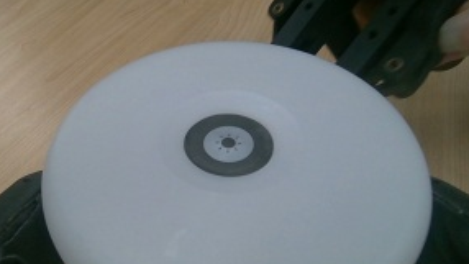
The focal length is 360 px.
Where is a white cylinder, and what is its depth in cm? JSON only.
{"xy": [236, 192], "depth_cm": 5.9}
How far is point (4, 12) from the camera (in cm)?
37.7
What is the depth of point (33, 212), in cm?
7.2
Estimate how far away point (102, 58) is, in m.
0.313
